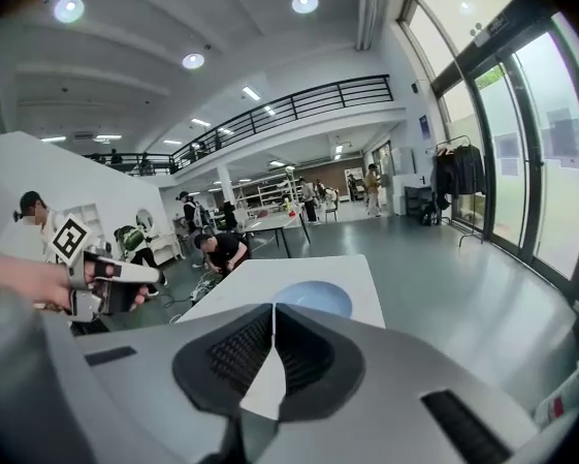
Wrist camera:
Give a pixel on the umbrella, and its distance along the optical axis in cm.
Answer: Not in view.
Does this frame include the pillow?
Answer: Nope.
